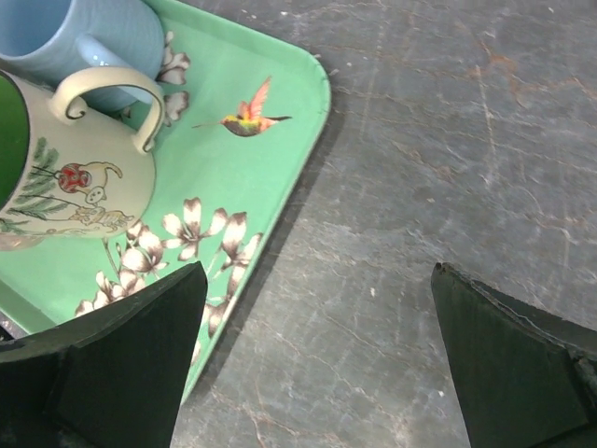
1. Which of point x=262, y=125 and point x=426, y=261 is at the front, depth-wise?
Point x=426, y=261.
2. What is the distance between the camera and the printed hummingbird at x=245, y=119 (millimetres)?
321 millimetres.
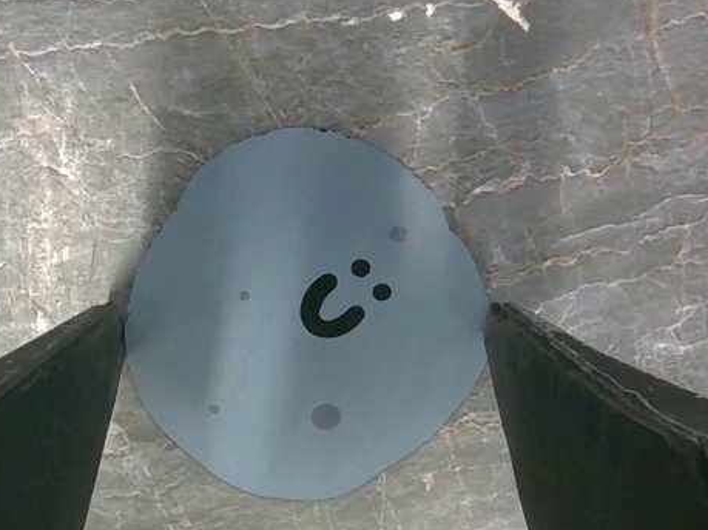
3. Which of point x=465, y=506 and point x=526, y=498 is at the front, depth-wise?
Point x=526, y=498.
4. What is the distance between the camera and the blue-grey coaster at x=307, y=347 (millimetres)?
155 millimetres.
